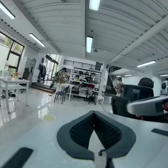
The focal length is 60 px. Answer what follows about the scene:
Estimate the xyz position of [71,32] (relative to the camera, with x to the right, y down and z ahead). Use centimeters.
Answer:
(-57.4, -205.8, 218.7)

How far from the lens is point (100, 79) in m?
4.21

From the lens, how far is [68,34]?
2.35m

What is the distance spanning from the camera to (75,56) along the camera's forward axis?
4.44 meters

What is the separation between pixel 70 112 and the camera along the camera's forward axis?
6.976 feet

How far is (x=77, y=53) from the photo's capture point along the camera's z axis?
14.287ft

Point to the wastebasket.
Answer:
(49,117)

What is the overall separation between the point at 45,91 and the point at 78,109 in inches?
110.11

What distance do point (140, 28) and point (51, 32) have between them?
3.42m

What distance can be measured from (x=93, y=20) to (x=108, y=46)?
4.965ft

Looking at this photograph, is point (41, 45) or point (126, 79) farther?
point (126, 79)

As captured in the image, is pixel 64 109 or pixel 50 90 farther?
pixel 50 90

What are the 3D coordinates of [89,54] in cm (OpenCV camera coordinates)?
(33.4, -197.8, 415.1)

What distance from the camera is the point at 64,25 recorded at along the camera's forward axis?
181.6cm

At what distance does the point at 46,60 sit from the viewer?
210.16 inches

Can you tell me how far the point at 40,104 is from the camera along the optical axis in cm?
213.5

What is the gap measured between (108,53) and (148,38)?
2.29m

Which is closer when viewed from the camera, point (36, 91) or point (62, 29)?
point (62, 29)
